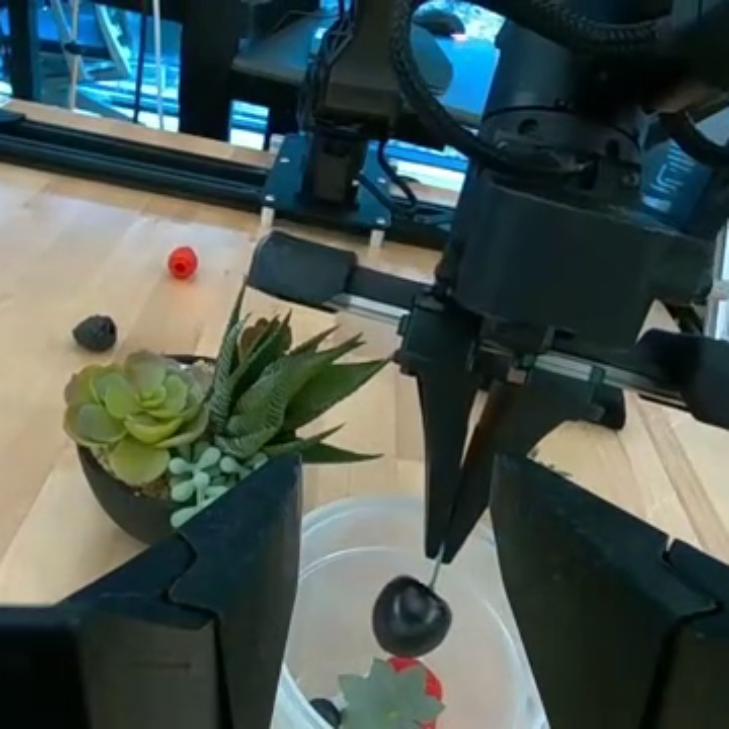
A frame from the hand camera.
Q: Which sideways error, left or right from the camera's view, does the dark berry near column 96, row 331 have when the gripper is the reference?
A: left
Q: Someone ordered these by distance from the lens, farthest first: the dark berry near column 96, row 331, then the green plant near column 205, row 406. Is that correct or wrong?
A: correct
